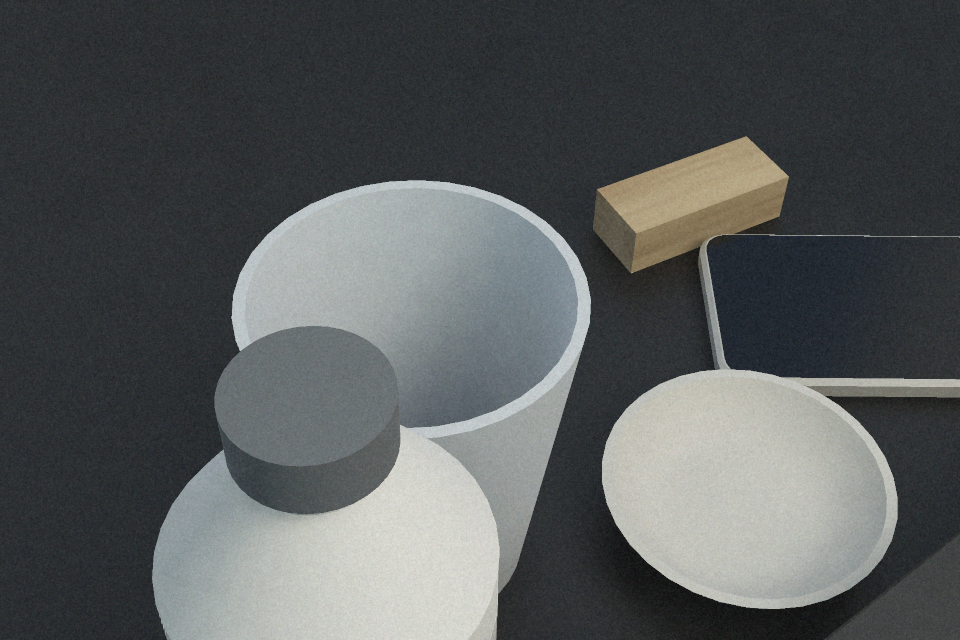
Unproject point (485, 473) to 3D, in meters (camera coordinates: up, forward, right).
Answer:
(-0.035, 0.297, 0.001)

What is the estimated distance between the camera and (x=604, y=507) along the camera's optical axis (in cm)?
38.5

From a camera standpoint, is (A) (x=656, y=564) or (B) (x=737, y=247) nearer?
(A) (x=656, y=564)

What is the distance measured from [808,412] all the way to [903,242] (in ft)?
0.310

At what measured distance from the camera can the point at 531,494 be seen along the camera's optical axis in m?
0.329

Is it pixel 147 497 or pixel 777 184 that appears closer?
pixel 147 497

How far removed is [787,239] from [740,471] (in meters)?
0.101

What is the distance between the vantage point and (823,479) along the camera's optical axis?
15.19 inches

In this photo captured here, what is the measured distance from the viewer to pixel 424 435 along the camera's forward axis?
27.7cm

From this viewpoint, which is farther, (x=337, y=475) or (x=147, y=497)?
(x=147, y=497)

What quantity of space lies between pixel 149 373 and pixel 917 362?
24.5cm

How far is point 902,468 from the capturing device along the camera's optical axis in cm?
39.6

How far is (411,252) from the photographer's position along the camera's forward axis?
34.4cm

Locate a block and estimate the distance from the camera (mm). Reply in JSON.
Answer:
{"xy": [688, 203], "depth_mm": 449}

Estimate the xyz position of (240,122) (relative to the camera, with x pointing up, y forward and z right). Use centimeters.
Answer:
(7.7, 50.6, -9.3)

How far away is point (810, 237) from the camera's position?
45.4 cm

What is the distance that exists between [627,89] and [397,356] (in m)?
0.205

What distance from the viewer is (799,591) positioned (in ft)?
1.160
